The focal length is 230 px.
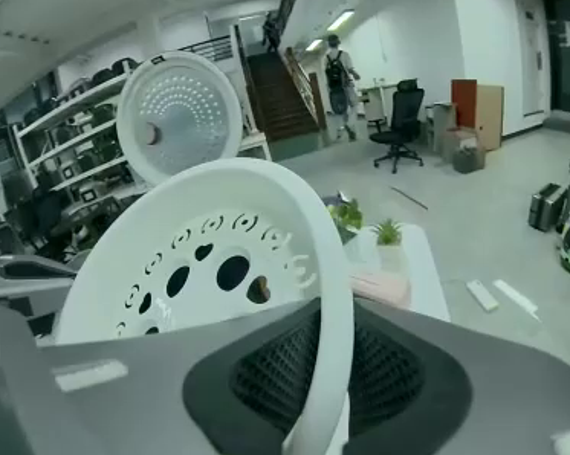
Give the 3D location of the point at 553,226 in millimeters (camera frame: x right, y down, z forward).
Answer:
(1832, 90, 958)

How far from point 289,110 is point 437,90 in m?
3.621

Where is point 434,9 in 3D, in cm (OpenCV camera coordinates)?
(179.9, -278.3, 174.8)

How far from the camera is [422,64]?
2447 millimetres

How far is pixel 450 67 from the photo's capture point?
2.026m

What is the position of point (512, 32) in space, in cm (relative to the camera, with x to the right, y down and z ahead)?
(311.2, -270.5, 152.4)

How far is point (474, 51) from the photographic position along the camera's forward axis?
1712 millimetres

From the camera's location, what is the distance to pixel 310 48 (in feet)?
16.363

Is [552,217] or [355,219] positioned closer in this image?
[355,219]

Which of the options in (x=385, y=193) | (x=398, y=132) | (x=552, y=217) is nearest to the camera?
(x=552, y=217)

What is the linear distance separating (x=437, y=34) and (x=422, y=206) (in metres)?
2.452

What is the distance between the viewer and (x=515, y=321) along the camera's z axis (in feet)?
2.437

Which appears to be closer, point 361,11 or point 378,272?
point 378,272

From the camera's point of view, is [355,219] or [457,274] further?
[457,274]

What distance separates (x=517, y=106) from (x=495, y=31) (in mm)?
1233

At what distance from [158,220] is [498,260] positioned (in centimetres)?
162.3

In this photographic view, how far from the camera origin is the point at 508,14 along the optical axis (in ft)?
4.561

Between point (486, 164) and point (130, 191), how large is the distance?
417.6cm

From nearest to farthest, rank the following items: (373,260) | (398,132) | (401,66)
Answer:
1. (373,260)
2. (398,132)
3. (401,66)

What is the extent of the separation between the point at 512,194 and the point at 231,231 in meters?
2.374

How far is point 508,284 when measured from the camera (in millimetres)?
898

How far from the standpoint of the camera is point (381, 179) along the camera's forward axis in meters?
2.459

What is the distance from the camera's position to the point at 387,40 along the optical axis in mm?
2908
